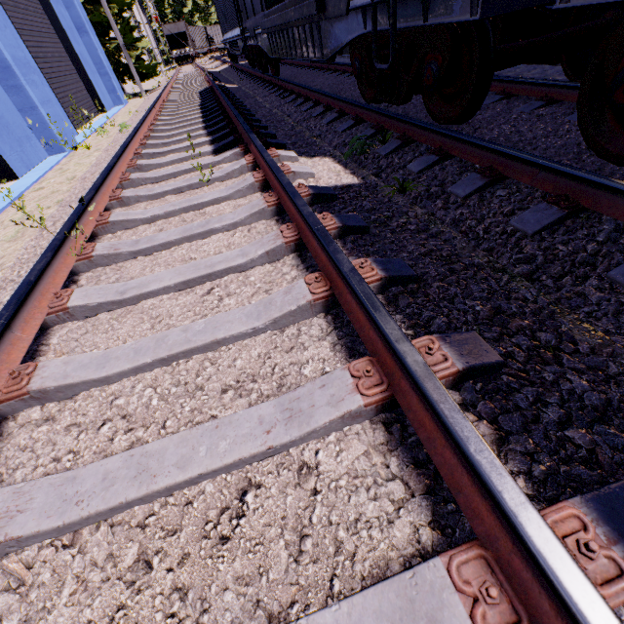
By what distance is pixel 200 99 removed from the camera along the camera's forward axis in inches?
428

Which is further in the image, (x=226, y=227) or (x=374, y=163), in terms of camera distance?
(x=374, y=163)

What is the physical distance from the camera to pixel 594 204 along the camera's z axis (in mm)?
2180

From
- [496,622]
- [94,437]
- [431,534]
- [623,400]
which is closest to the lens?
[496,622]

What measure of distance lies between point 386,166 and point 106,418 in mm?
3712

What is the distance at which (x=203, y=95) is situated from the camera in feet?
37.5

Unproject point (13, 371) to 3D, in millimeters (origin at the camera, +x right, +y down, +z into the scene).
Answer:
(-1645, 330, 1718)

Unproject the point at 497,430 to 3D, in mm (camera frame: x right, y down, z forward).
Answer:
(760, 485, 1276)

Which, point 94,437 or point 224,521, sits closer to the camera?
point 224,521

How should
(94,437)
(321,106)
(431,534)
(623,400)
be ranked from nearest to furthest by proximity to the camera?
(431,534)
(623,400)
(94,437)
(321,106)

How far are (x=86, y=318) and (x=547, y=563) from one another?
2825mm

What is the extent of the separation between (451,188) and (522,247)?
1.02m

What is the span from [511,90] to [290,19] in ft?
13.5

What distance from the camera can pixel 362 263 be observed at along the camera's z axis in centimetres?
194

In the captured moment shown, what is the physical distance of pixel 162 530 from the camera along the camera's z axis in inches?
48.3

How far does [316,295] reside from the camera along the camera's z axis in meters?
1.87

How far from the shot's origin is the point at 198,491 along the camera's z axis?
131cm

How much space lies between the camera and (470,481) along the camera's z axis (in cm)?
99

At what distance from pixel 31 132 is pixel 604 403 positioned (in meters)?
11.4

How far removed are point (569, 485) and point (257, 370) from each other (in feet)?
4.57

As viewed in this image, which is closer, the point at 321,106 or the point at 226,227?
the point at 226,227

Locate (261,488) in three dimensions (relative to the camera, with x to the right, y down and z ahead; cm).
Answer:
(-20, 72, 127)

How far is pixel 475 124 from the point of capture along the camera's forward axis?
13.4ft
